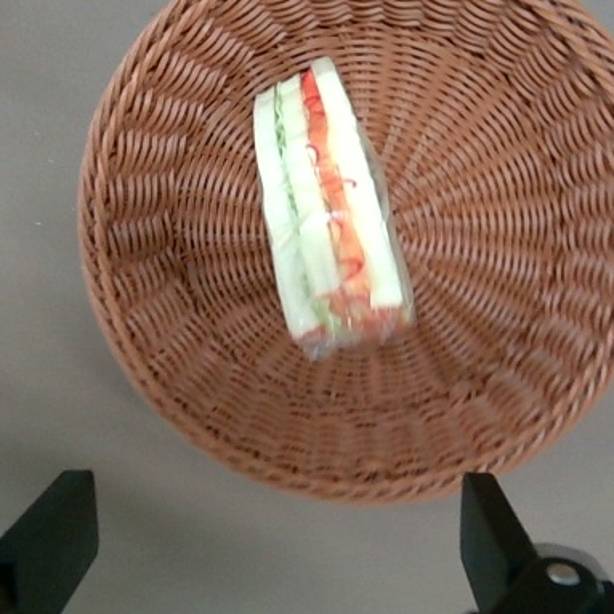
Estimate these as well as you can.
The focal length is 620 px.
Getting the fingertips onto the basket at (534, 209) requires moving 12.6 cm to the right, 6.2 cm up and 19.0 cm forward.
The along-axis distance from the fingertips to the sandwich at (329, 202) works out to 10.6 cm.
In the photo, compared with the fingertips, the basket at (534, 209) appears higher.
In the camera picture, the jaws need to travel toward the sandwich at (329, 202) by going up.
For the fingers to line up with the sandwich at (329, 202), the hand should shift 1.3 cm to the right.
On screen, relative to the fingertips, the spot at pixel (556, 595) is lower.
